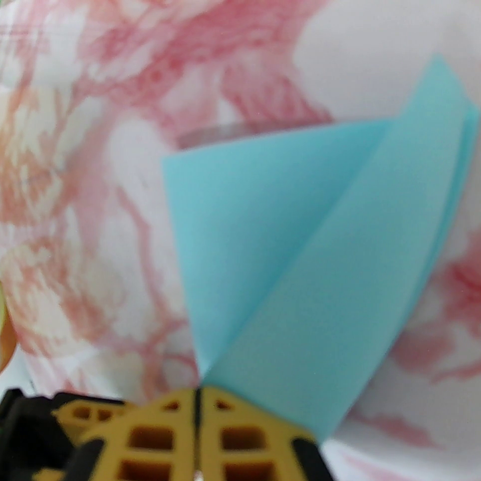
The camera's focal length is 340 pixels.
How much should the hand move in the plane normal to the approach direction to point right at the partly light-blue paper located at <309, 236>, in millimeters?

Go 23 millimeters right and 51 millimeters up.

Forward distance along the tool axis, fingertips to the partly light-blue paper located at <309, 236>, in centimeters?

Something like 1.1 centimeters.

